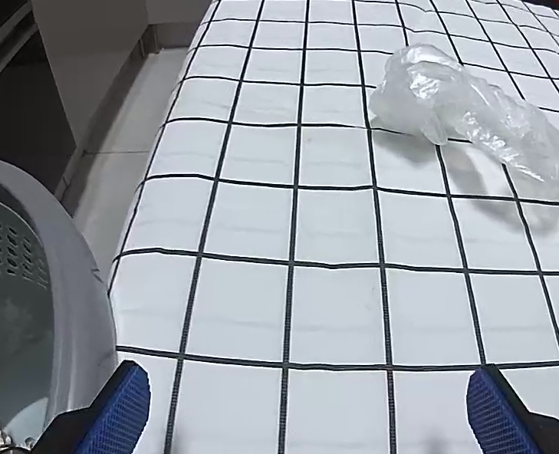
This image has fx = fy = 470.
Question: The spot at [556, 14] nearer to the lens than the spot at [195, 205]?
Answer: No

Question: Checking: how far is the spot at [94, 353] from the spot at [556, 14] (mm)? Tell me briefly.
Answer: About 526 millimetres.

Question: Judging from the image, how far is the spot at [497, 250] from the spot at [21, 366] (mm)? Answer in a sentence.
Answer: It's about 369 millimetres.

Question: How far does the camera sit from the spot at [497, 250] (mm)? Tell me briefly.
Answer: Approximately 205 millimetres.

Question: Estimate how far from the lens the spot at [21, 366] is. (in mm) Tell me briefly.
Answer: Maybe 345 millimetres.

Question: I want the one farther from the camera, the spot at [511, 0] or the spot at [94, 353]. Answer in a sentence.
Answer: The spot at [511, 0] is deeper.

